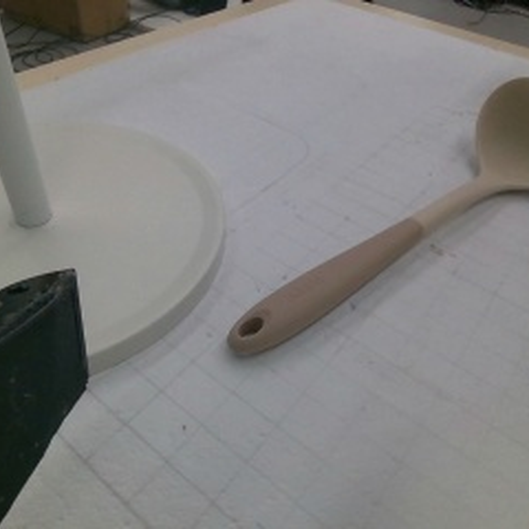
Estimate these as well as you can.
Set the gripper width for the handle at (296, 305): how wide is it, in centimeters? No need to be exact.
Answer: My estimate is 2 centimeters.
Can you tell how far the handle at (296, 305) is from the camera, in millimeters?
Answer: 227 millimeters.
